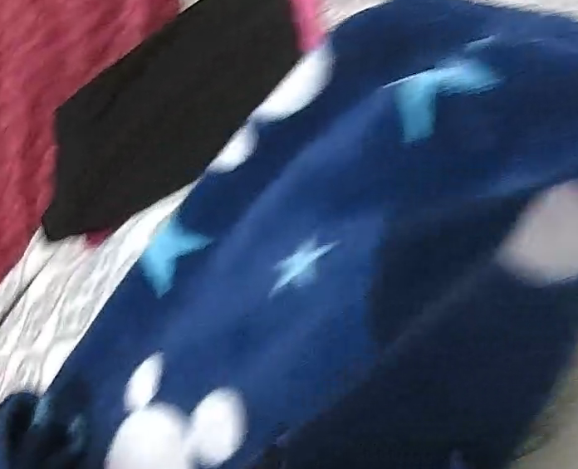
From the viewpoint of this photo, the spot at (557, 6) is 25.9 cm away.
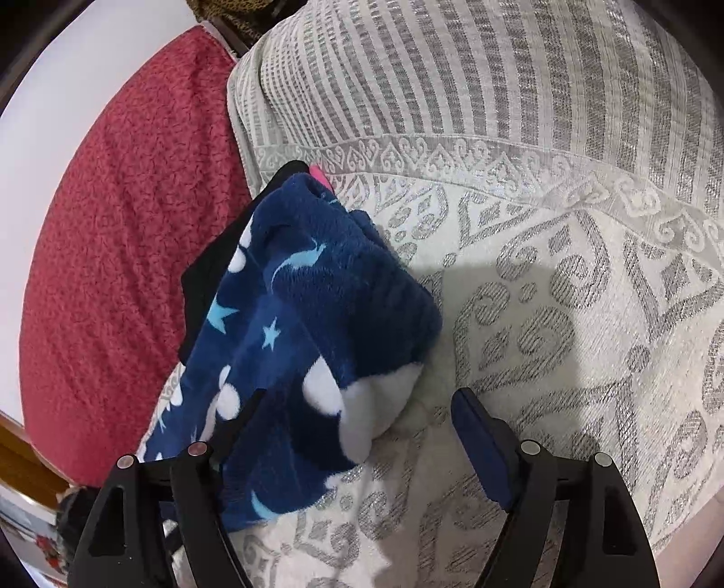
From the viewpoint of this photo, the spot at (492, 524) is 8.0 cm away.
